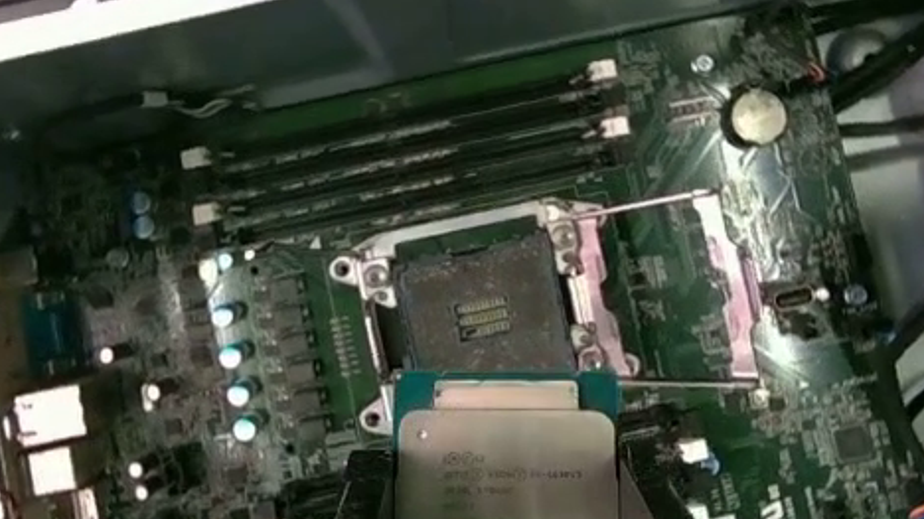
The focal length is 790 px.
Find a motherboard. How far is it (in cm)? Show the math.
Position in the image: (628, 229)
Edge pixels: (117, 402), (871, 277)
Apparent size = sqrt((871 - 117)^2 + (402 - 277)^2) = 764 px
True size: about 28.1 cm
Depth = focal length * true size / apparent size = 790 * 28.1 / 764 = 29.1 cm
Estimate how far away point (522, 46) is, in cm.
28.4
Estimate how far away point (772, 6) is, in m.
0.29
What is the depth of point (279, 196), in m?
0.29
